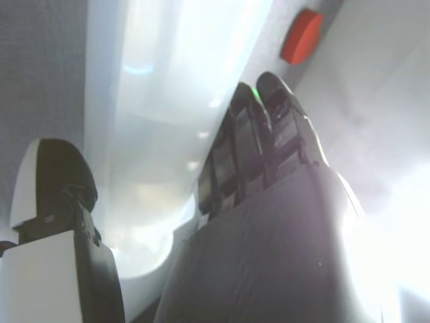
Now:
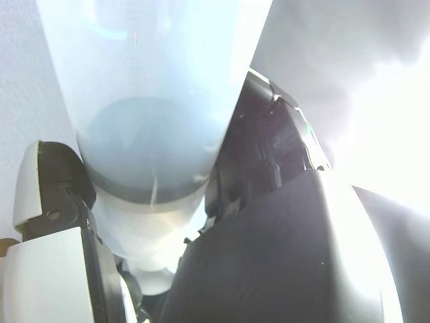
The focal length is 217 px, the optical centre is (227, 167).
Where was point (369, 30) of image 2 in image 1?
[411, 142]
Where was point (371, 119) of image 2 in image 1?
[404, 212]
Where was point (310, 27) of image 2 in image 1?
[360, 131]
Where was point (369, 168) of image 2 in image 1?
[398, 256]
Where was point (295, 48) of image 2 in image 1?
[344, 144]
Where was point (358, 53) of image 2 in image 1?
[400, 158]
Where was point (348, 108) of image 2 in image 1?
[385, 200]
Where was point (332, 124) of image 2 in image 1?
[368, 212]
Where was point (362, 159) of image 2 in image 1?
[392, 247]
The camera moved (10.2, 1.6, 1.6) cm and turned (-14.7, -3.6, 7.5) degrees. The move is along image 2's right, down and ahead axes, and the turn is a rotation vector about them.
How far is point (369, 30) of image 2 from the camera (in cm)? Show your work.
Match in image 1: (411, 142)
Lens distortion: small
With the camera's turn undone = (411, 142) rotated by (14.7, 3.6, -7.5) degrees = (444, 50)
Parallax in x = 444 - 369 = 75 px
Pixels from centre = 444 - 227 = 217 px
Depth = (focal length * move right - pixels from centre * move ahead) / parallax = (217 * 10.2 - 217 * 1.6) / 75 = (2213.4 - 347.2) / 75 = 1866.2 / 75 = 24.9 cm
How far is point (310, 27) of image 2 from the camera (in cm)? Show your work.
Match in image 1: (360, 131)
Lens distortion: small
With the camera's turn undone = (360, 131) rotated by (14.7, 3.6, -7.5) degrees = (383, 46)
Parallax in x = 383 - 310 = 73 px
Pixels from centre = 383 - 227 = 156 px
Depth = (focal length * move right - pixels from centre * move ahead) / parallax = (217 * 10.2 - 156 * 1.6) / 73 = (2213.4 - 249.6) / 73 = 1963.8 / 73 = 26.9 cm
